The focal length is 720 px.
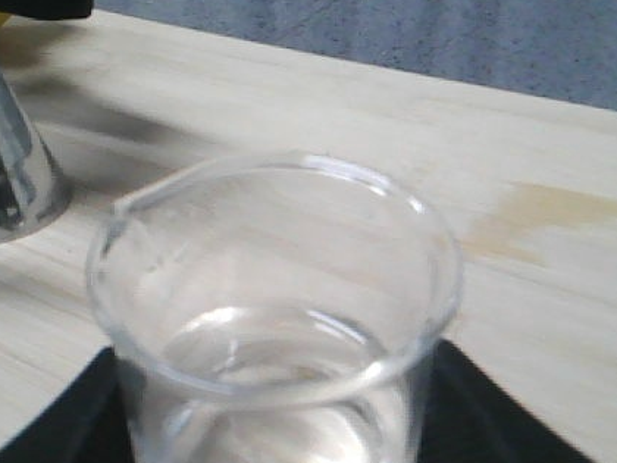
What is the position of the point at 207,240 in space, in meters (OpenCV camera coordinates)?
(-0.027, 0.002, 0.192)

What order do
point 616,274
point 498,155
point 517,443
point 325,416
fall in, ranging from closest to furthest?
point 517,443
point 325,416
point 616,274
point 498,155

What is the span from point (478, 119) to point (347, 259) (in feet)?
0.304

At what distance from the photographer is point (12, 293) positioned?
0.181 metres

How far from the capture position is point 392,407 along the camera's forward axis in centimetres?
14.1

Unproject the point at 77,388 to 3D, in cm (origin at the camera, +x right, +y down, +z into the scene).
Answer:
(-3.2, 2.2, 9.9)

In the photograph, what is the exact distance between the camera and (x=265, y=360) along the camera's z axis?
0.520ft

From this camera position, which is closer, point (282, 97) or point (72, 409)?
point (72, 409)

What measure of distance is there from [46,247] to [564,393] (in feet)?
0.442

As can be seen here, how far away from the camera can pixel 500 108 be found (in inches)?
9.93

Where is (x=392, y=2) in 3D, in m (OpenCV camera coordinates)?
(0.046, -0.124, 0.388)

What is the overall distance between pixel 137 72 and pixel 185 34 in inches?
1.57

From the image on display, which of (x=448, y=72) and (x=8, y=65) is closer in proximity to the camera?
(x=8, y=65)

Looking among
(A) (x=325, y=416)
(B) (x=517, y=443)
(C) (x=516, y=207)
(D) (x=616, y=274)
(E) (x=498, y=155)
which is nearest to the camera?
(B) (x=517, y=443)

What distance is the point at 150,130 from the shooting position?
9.74 inches

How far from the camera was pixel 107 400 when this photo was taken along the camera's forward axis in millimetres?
97

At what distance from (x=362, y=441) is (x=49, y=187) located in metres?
0.120

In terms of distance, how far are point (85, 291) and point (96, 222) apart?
30mm

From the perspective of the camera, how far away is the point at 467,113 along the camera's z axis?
0.817ft

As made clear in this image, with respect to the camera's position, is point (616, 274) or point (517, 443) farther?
point (616, 274)

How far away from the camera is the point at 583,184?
213 mm

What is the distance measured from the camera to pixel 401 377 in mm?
147

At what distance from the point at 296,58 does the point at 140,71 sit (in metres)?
0.063
